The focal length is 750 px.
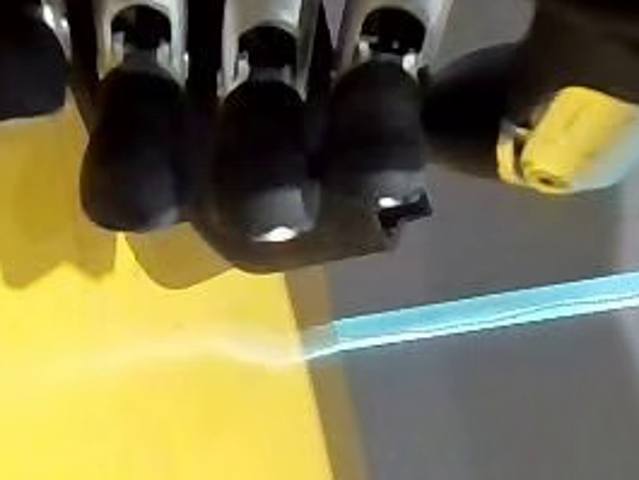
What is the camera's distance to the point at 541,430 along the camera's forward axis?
815 millimetres

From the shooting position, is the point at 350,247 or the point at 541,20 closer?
the point at 541,20

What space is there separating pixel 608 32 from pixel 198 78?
6.2 centimetres

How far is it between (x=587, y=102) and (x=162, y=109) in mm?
53

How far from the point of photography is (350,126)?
10.2 centimetres

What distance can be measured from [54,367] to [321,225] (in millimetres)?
48

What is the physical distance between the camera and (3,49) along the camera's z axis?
0.09 metres

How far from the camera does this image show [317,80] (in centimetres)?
11.4

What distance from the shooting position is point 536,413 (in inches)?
31.98

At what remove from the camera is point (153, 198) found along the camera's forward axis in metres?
0.10

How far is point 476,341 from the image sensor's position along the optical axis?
801mm

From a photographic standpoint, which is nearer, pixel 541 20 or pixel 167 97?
pixel 541 20

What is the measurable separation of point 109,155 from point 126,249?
5.7 centimetres

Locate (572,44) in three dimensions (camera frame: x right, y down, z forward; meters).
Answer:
(0.024, -0.019, 0.079)

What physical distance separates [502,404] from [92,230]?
28.72 inches

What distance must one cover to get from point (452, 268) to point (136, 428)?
0.67 meters

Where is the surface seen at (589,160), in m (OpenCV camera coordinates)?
(0.031, -0.009, 0.094)

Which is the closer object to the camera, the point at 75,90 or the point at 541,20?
the point at 541,20

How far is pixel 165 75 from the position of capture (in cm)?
10.6

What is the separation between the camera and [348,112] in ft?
0.34

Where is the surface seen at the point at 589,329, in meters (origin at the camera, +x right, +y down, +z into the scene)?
(0.258, 0.087, 0.794)
